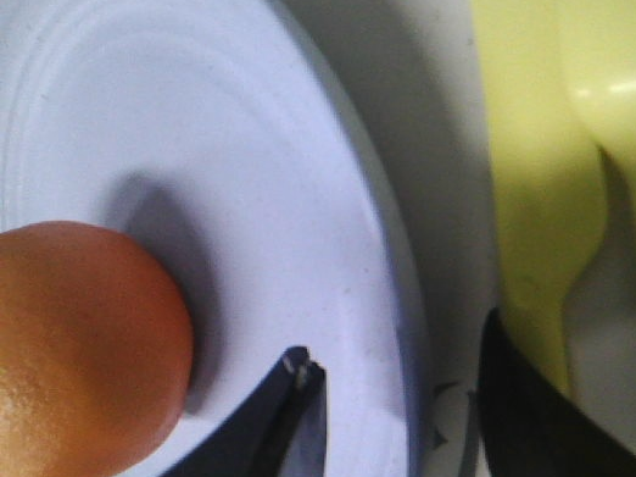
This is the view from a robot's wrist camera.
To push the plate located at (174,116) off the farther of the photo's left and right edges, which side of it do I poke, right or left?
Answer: left
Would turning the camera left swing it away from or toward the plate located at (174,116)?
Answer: toward
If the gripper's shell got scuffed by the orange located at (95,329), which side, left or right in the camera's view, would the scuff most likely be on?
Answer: left
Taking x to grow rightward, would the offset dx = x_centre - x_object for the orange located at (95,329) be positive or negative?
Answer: positive
